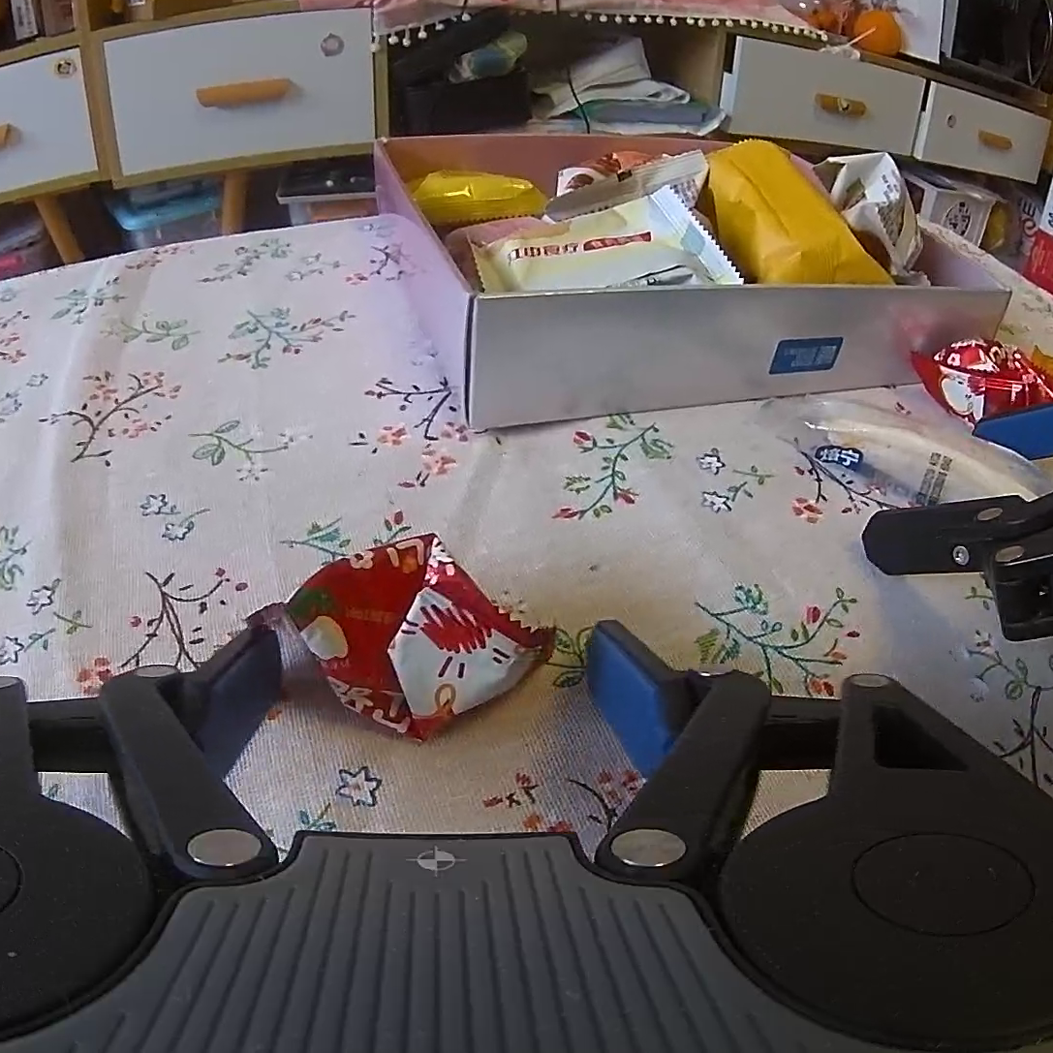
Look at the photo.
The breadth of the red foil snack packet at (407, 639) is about 4 centimeters.
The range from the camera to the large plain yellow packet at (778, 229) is 25 centimeters.
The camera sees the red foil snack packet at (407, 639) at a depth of 13 centimeters.
